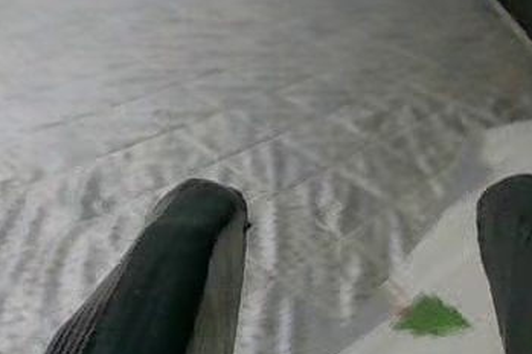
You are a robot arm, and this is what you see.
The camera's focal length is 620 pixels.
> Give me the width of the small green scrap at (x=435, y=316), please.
about 1.7 inches
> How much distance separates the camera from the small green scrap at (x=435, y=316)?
about 16.6 inches
